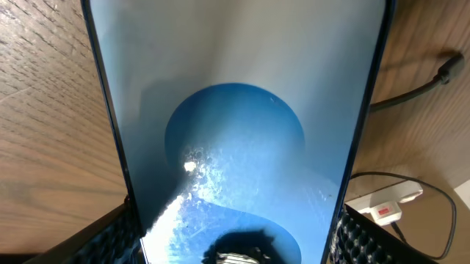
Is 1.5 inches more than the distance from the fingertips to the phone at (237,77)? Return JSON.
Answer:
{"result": false}
